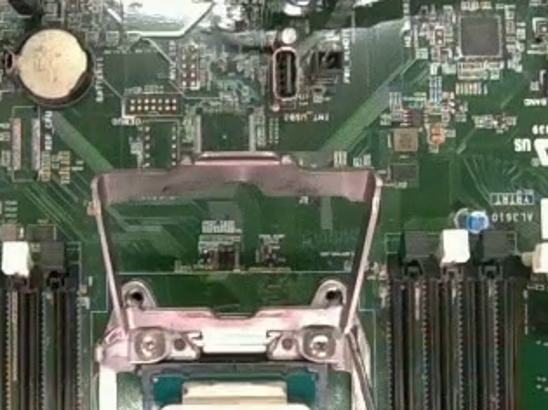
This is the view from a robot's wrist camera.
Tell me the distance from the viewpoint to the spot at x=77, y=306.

approx. 7.5 in

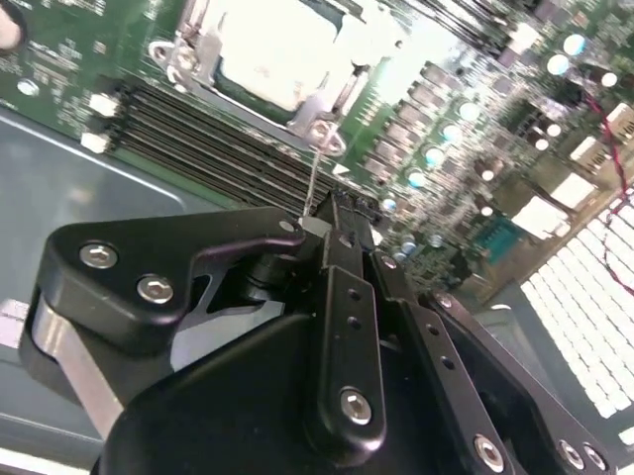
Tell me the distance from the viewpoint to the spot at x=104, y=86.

approx. 6.8 in

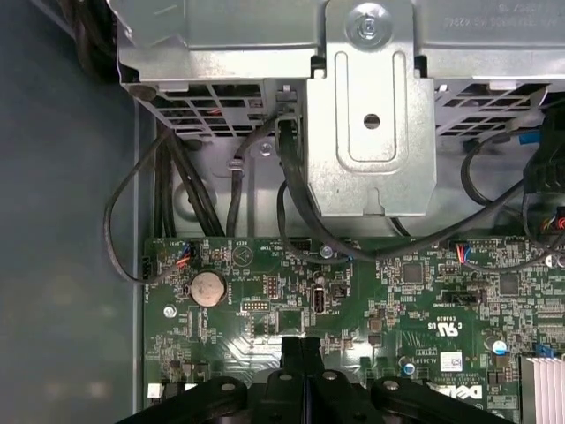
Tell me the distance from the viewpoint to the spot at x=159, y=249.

approx. 8.3 in

